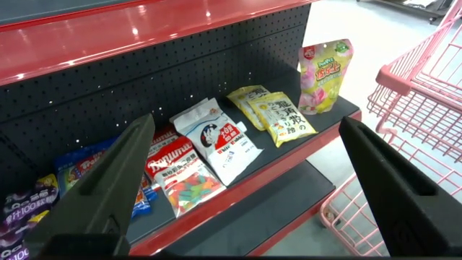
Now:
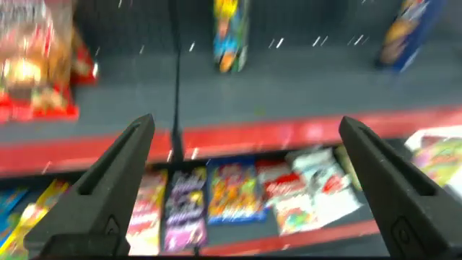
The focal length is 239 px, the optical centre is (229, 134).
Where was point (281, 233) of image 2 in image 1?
[178, 215]
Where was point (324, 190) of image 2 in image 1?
[217, 146]
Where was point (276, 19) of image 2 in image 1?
out of view
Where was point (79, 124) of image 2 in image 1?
out of view
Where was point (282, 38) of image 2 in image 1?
out of view
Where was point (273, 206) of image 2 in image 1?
[160, 187]
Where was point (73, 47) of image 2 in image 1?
out of view
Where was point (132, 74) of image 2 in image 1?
out of view
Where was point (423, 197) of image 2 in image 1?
on the gripper
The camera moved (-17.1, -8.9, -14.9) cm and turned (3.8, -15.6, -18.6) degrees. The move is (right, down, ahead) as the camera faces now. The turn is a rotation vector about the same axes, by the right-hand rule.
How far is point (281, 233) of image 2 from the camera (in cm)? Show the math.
Same point in image 1: (178, 215)
Lens distortion: small
Without the rotation = (178, 215) rotated by (-3.8, 15.6, 18.6) degrees = (217, 220)
Parallax in x = 217 - 281 = -64 px
Pixels from centre = 217 - 229 = -12 px
Depth = (focal length · move right - pixels from centre · move ahead) / parallax = (239 · (-17.1) - (-12) · (-14.9)) / (-64) = (-4086.9 - 178.8) / (-64) = -4265.7 / (-64) = 66.7 cm
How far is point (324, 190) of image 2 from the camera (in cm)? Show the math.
Same point in image 1: (217, 146)
Lens distortion: small
Without the rotation = (217, 146) rotated by (-3.8, 15.6, 18.6) degrees = (276, 168)
Parallax in x = 276 - 324 = -48 px
Pixels from centre = 276 - 229 = 47 px
Depth = (focal length · move right - pixels from centre · move ahead) / parallax = (239 · (-17.1) - 47 · (-14.9)) / (-48) = (-4086.9 - (-700.3)) / (-48) = -3386.6 / (-48) = 70.6 cm
